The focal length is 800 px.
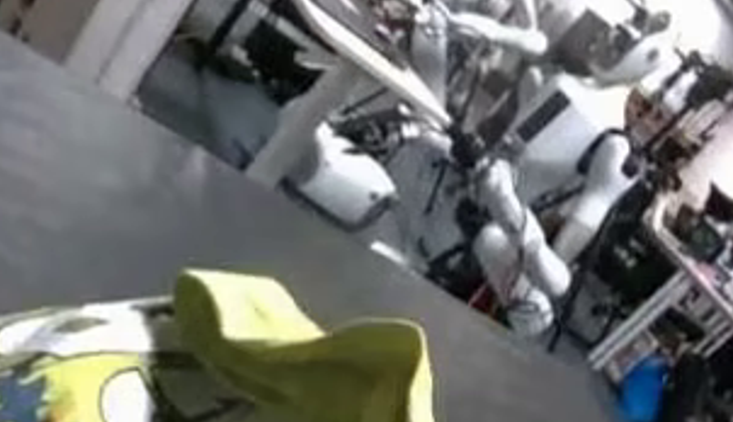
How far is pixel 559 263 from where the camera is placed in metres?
1.921

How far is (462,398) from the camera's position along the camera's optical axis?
607mm

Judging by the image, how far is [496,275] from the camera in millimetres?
2088

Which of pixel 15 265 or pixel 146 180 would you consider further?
pixel 146 180

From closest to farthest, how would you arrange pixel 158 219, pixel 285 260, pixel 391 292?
pixel 158 219 < pixel 285 260 < pixel 391 292

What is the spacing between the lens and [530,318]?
2.136 meters

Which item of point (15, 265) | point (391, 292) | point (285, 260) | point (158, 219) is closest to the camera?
point (15, 265)

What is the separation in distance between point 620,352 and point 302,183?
66.86 inches

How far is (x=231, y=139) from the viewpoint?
3005mm

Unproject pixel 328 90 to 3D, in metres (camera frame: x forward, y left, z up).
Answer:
(1.589, 0.073, 0.233)

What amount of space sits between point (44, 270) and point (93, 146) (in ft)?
0.472

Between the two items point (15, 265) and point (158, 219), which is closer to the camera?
point (15, 265)

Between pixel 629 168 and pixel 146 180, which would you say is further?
pixel 629 168

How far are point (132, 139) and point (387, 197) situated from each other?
2.508 m

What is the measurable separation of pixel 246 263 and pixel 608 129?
61.83 inches

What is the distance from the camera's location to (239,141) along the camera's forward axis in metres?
3.044

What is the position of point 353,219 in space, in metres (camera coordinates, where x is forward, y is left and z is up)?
(3.032, 0.049, -0.036)

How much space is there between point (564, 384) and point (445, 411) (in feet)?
0.968

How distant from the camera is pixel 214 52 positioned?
3.430m

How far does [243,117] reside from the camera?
3.264 m

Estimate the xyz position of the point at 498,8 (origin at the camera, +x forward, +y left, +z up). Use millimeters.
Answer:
(2932, -478, 725)

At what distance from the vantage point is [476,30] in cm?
272.3

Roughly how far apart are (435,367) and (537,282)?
1354 mm
